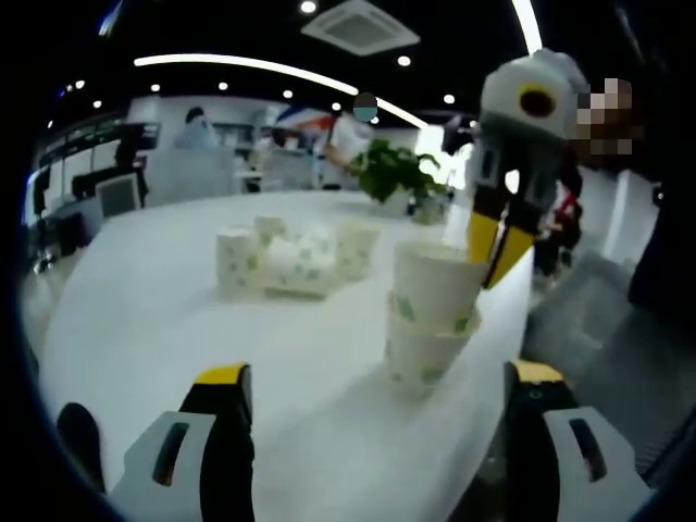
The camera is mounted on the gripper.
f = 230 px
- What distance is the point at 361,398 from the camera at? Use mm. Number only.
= 169
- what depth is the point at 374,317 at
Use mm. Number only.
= 279
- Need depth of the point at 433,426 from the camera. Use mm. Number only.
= 147
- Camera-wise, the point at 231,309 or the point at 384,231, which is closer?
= point at 231,309
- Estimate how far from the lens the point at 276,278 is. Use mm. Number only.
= 263
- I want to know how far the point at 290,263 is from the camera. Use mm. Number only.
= 262
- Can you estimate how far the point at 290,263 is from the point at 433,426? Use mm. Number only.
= 226
